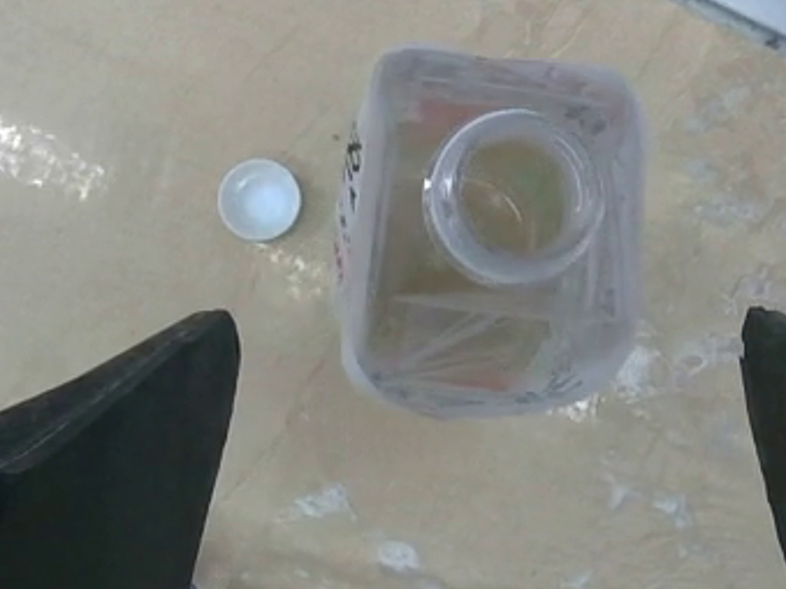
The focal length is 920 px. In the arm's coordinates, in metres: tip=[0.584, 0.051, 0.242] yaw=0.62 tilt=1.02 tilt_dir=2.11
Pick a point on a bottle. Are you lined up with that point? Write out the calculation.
Bottle: at (536, 304)
Where the gripper would land if it went straight down: (462, 332)
Offset right in the picture ≈ 0.014 m
Offset up in the picture ≈ 0.006 m
Picture right, in the arm's axes = (cos(yaw), sin(yaw)) = (cos(0.62), sin(0.62)) = (0.814, 0.581)
Picture up, in the arm's axes = (-sin(yaw), cos(yaw)) = (-0.581, 0.814)
Move = offset right * picture right + offset up * picture up = 0.014 * (0.814, 0.581) + 0.006 * (-0.581, 0.814) = (0.008, 0.013) m
Target = tip + move = (0.584, 0.051) + (0.008, 0.013) = (0.592, 0.064) m
Length of the move = sqrt(0.008^2 + 0.013^2) = 0.015 m
Lined up (within 0.02 m)? 0.015 < 0.02, so yes
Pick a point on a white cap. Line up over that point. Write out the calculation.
White cap: at (258, 193)
Where the gripper would land if it went straight down: (462, 332)
Offset right in the picture ≈ -0.063 m
Offset up in the picture ≈ 0.055 m
Picture right, in the arm's axes = (cos(yaw), sin(yaw)) = (cos(0.62), sin(0.62)) = (0.814, 0.581)
Picture up, in the arm's axes = (-sin(yaw), cos(yaw)) = (-0.581, 0.814)
Move = offset right * picture right + offset up * picture up = -0.063 * (0.814, 0.581) + 0.055 * (-0.581, 0.814) = (-0.083, 0.008) m
Target = tip + move = (0.584, 0.051) + (-0.083, 0.008) = (0.501, 0.059) m
Length of the move = sqrt((-0.083)^2 + 0.008^2) = 0.083 m
Already lined up (within 0.02 m)? 0.083 >= 0.02, so no
